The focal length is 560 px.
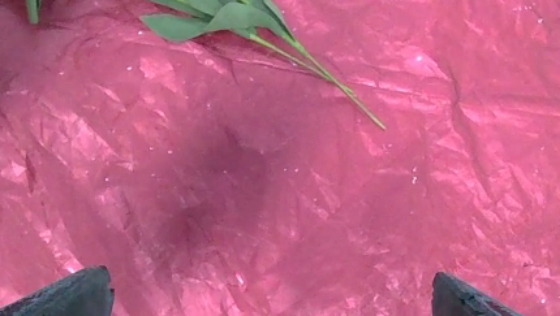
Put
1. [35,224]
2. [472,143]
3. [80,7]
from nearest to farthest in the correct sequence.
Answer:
[35,224]
[80,7]
[472,143]

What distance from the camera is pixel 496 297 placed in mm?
290

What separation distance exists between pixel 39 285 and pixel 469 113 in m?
0.232

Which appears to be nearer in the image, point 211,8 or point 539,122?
point 211,8

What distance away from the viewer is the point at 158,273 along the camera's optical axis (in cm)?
26.7

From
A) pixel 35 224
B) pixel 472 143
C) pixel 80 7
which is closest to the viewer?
pixel 35 224

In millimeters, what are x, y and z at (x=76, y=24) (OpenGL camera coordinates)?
(-97, 63, -277)

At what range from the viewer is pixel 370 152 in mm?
294

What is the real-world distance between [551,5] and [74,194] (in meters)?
0.275

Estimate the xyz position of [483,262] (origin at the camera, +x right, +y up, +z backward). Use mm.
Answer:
(108, -55, -292)

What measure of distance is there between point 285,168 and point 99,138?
0.091 meters

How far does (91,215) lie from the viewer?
264mm

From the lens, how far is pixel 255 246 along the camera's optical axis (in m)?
0.277

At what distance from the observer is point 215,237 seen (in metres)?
0.274

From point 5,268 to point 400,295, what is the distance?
189 mm

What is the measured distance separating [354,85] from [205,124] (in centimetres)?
8.1

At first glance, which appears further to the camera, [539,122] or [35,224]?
[539,122]

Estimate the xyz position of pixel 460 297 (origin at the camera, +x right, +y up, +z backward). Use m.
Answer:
(0.040, -0.031, -0.121)

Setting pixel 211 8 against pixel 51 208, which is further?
pixel 211 8

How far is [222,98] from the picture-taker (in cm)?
28.4

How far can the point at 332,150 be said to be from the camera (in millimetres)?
291

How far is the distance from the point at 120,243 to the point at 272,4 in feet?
0.451

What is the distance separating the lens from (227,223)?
27.6cm
